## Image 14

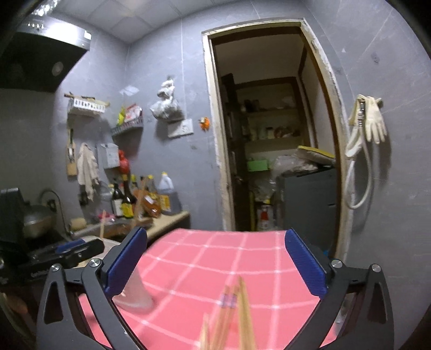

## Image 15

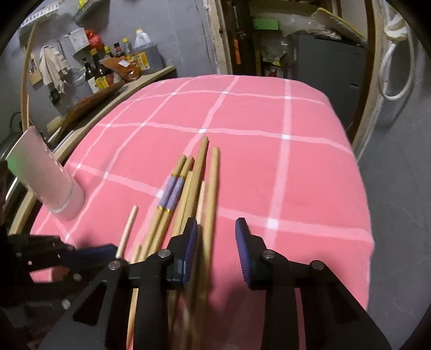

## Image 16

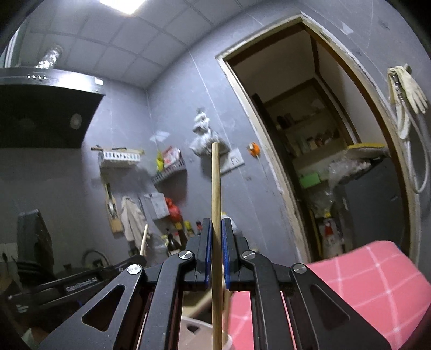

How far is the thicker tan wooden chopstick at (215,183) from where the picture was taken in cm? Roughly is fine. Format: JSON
{"result_cm": 14}
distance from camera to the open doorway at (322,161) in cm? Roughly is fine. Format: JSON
{"result_cm": 170}
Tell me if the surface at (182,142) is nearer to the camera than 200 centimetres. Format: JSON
{"result": true}
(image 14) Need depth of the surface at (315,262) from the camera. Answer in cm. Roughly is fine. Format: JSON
{"result_cm": 7}
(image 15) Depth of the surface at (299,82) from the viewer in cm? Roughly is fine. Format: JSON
{"result_cm": 28}
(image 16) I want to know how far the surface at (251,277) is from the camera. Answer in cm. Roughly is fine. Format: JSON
{"result_cm": 7}
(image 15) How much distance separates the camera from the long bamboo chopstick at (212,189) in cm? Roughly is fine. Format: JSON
{"result_cm": 15}
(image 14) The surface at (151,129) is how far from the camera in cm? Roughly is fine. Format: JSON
{"result_cm": 103}
